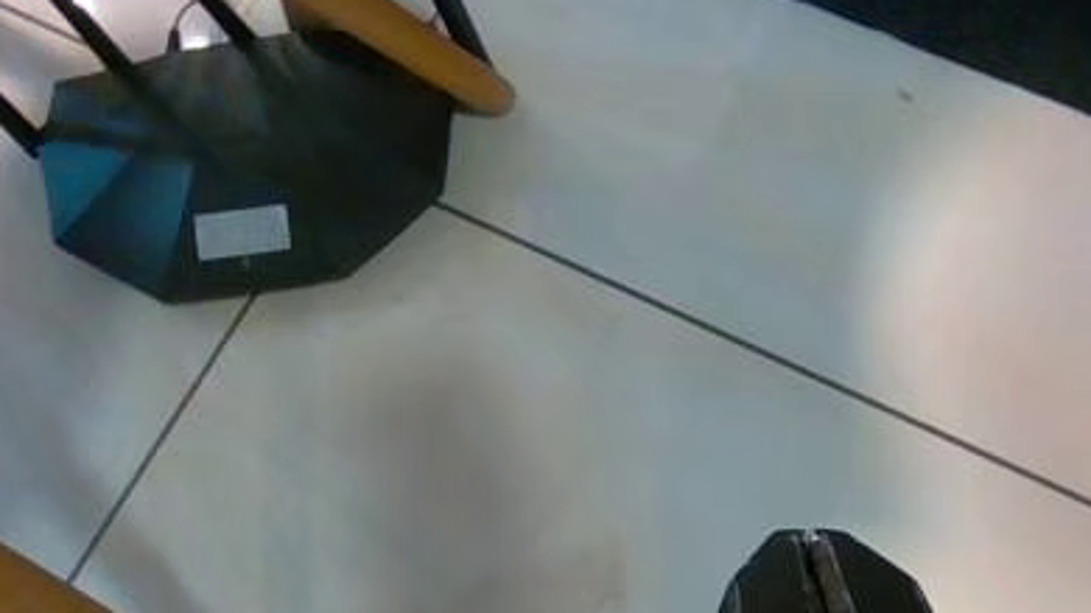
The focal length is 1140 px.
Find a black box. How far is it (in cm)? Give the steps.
Position in the image: (241, 183)
Opposite edges: (46, 199), (452, 134)
Apparent size = √((452 − 46)² + (199 − 134)²) = 411 px
True size ≈ 24.7 cm
Distance = focal length × true size / apparent size = 1140 × 24.7 / 411 = 68.5 cm
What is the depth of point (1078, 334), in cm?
60.4
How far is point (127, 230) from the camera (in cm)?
65.7
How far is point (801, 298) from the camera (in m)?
0.620
